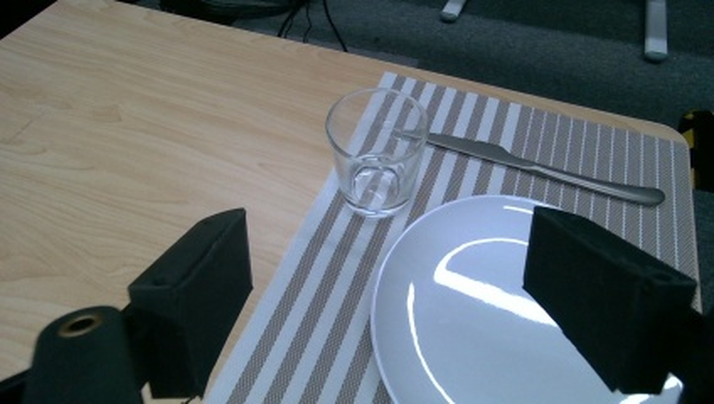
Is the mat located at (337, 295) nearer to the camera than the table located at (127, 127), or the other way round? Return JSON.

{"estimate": "mat"}

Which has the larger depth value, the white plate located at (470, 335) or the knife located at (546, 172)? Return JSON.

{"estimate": "knife"}

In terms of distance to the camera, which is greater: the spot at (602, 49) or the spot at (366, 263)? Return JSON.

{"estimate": "spot at (602, 49)"}

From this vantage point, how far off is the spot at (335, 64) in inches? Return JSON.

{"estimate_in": 16.8}

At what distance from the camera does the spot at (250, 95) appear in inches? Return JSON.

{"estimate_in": 15.9}

